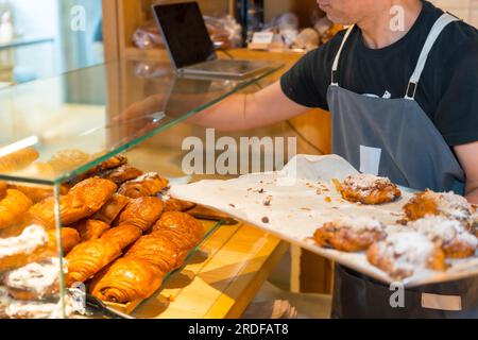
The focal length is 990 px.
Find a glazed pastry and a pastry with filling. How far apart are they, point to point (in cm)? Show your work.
Glazed pastry: pixel (74, 203), depth ≈ 156.6 cm
Pastry with filling: pixel (406, 254), depth ≈ 136.7 cm
Gap across the image ≈ 49.4 cm
Depth gap = 156.6 - 136.7 = 19.9 cm
Total distance = √(gap across the image² + depth gap²) = √(49.4² + 19.9²) = 53.3 cm
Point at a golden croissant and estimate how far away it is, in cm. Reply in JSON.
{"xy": [90, 259], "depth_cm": 151.9}
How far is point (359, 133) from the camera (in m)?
1.85
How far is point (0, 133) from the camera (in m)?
1.59
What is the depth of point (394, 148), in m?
1.80
